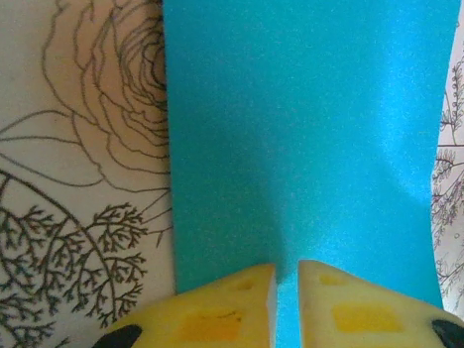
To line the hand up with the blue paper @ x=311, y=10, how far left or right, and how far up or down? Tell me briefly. 0.5 centimeters right and 6.1 centimeters up.
